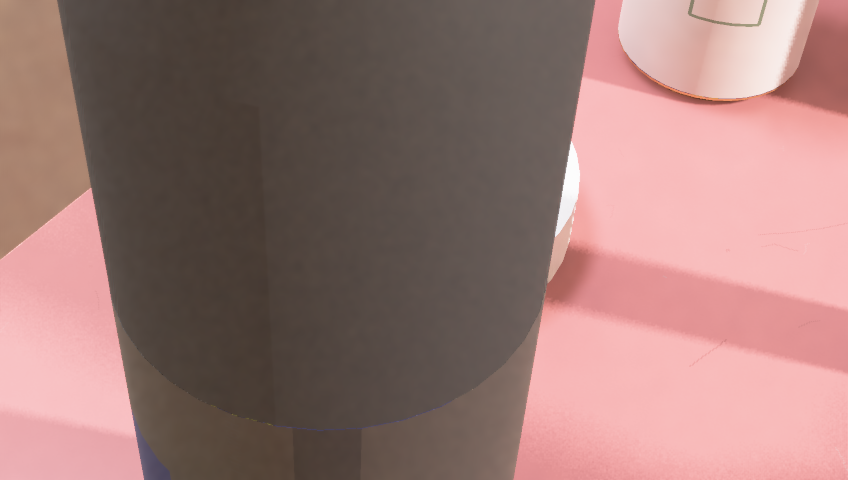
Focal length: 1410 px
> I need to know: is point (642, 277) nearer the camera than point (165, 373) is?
no
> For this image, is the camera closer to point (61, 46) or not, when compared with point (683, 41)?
no
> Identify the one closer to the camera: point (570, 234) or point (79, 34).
point (79, 34)
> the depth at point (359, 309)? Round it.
23 cm
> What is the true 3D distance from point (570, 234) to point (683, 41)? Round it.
9 cm
